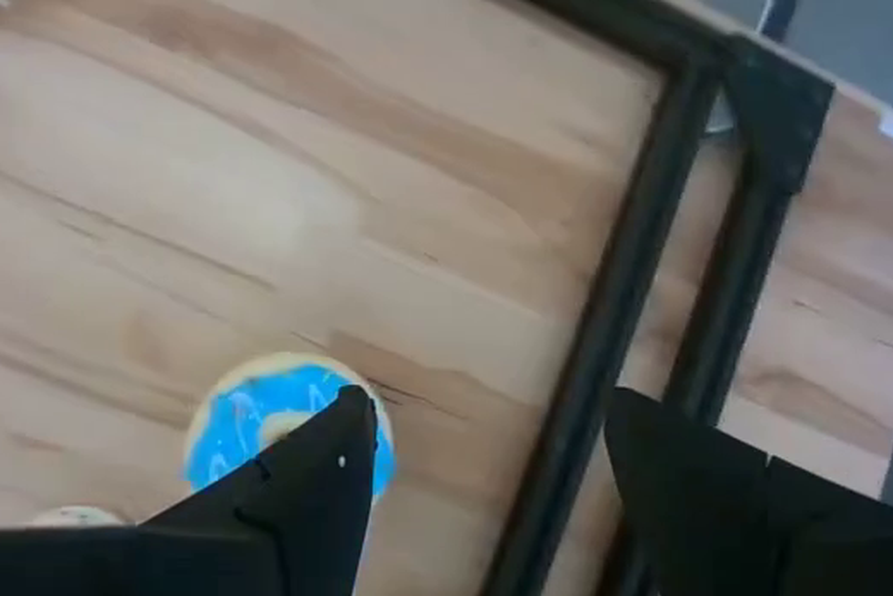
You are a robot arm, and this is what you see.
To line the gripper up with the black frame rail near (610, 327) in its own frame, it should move 2.7in to the right and 1.6in down.
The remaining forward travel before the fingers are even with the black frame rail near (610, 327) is 5.7in.
